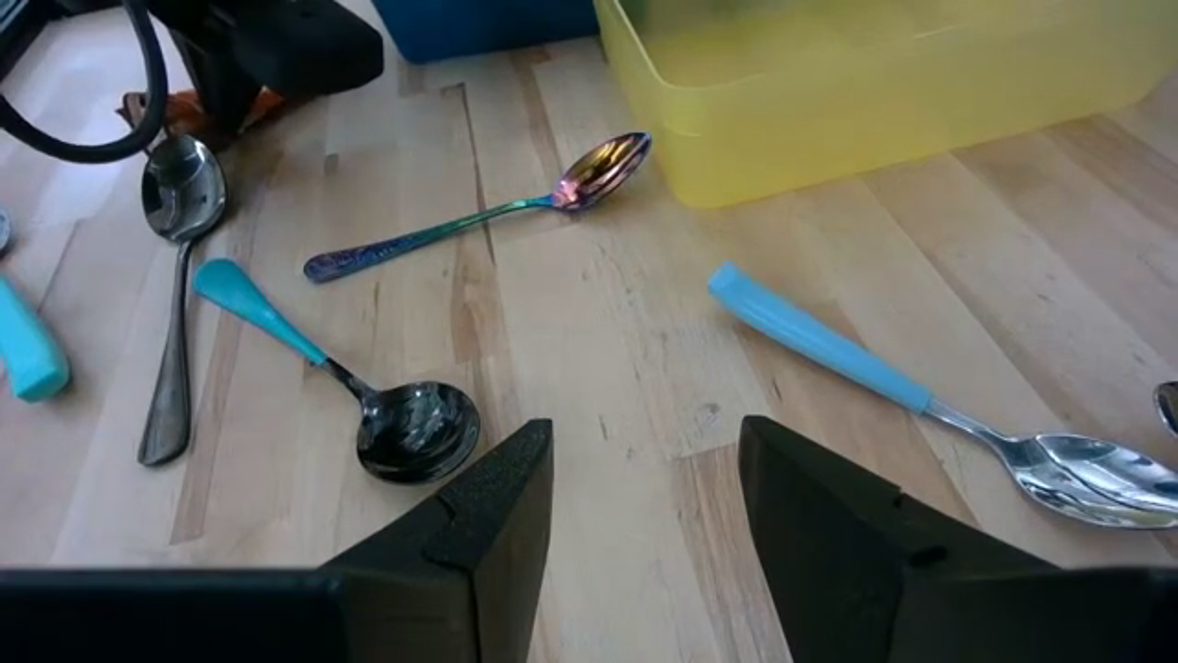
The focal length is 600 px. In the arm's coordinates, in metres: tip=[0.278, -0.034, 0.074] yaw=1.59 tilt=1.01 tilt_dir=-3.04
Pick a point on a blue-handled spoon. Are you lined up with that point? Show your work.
Blue-handled spoon: pixel (418, 422)
Going straight down, the gripper lands at: (667, 581)
Offset right in the picture ≈ -0.082 m
Offset up in the picture ≈ 0.052 m
Picture right, in the arm's axes = (cos(yaw), sin(yaw)) = (cos(1.59), sin(1.59)) = (-0.019, 1.000)
Picture up, in the arm's axes = (-sin(yaw), cos(yaw)) = (-1.000, -0.019)
Move = offset right × picture right + offset up × picture up = -0.082 × (-0.019, 1.000) + 0.052 × (-1.000, -0.019) = (-0.050, -0.083) m
Goal = tip + move = (0.278, -0.034) + (-0.050, -0.083) = (0.228, -0.117) m
Distance to move = √((-0.050)² + (-0.083)²) = 0.097 m
Lined up (within 0.02 m)? 0.097 ≥ 0.02, so no
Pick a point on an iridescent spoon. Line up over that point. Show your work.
Iridescent spoon: pixel (602, 168)
Going straight down, the gripper lands at: (667, 581)
Offset right in the picture ≈ -0.016 m
Offset up in the picture ≈ 0.181 m
Picture right, in the arm's axes = (cos(yaw), sin(yaw)) = (cos(1.59), sin(1.59)) = (-0.019, 1.000)
Picture up, in the arm's axes = (-sin(yaw), cos(yaw)) = (-1.000, -0.019)
Move = offset right × picture right + offset up × picture up = -0.016 × (-0.019, 1.000) + 0.181 × (-1.000, -0.019) = (-0.181, -0.019) m
Goal = tip + move = (0.278, -0.034) + (-0.181, -0.019) = (0.097, -0.053) m
Distance to move = √((-0.181)² + (-0.019)²) = 0.182 m
Lined up to begin with (within 0.02 m)? 0.182 ≥ 0.02, so no
